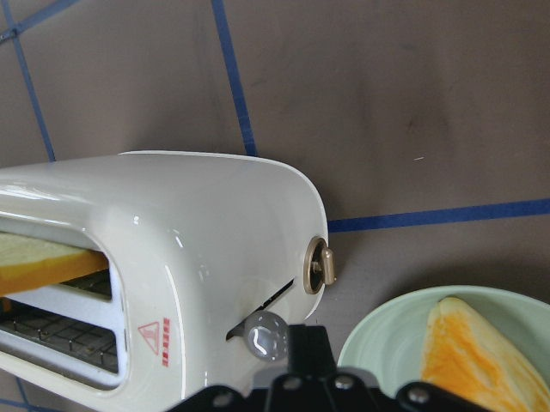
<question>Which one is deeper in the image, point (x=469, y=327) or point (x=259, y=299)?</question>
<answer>Point (x=469, y=327).</answer>
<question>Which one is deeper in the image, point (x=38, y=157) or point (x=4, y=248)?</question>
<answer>Point (x=38, y=157).</answer>
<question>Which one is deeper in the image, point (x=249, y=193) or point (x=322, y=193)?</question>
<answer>Point (x=322, y=193).</answer>
